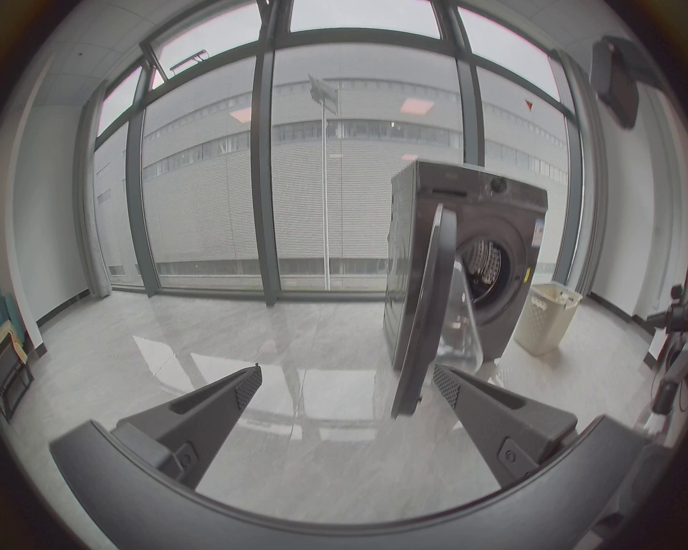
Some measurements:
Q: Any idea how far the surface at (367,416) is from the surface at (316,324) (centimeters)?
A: 65.1
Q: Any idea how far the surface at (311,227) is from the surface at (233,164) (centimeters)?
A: 74.6
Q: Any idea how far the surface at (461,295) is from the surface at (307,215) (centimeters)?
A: 116.8
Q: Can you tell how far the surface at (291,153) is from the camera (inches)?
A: 43.1
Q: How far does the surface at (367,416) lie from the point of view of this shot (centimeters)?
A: 56.9
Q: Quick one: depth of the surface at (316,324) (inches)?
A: 44.6
